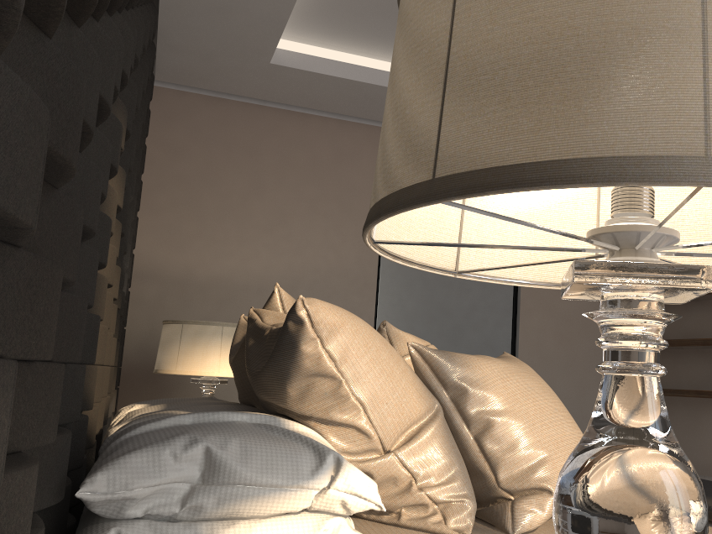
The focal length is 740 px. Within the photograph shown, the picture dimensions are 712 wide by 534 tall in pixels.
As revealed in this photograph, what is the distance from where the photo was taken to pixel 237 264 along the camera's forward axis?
442cm

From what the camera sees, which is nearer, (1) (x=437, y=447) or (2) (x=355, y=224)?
(1) (x=437, y=447)

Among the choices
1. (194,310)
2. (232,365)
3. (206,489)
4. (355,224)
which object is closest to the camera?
(206,489)

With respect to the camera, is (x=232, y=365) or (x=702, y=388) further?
(x=702, y=388)

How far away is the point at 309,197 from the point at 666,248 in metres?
4.05

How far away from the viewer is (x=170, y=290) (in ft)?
14.1

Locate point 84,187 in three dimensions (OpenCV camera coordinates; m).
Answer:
(-0.39, -0.11, 1.14)

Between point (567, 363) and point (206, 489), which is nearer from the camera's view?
point (206, 489)

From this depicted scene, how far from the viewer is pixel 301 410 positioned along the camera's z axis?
56.6 inches

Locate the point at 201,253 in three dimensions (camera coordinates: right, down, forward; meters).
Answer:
(-0.87, -0.07, 4.38)

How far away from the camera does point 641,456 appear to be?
0.54m

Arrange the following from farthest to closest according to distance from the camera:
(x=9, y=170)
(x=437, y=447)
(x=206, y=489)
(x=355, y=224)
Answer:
1. (x=355, y=224)
2. (x=437, y=447)
3. (x=206, y=489)
4. (x=9, y=170)

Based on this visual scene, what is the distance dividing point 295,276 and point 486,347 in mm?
1331

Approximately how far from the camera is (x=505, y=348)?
483cm

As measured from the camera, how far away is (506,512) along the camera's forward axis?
4.72ft

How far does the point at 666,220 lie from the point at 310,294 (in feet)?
13.3

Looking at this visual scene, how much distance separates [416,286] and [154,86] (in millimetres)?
1943

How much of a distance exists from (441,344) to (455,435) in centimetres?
319

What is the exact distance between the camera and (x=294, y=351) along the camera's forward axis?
4.57 ft

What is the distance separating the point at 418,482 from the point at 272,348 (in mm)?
427

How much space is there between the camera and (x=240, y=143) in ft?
14.8

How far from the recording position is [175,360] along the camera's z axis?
3174mm

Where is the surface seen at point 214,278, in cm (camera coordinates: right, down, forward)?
(-80, 7, 438)
